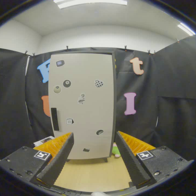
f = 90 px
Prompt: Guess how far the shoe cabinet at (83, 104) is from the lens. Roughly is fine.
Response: 48 cm.

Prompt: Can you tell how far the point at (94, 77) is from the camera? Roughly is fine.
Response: 48 cm.

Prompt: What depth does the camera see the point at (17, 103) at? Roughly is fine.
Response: 85 cm.

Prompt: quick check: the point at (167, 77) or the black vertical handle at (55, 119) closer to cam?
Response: The black vertical handle at (55, 119).

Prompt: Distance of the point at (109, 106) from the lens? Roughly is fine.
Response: 50 cm.

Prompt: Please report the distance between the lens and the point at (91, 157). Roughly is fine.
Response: 53 cm.

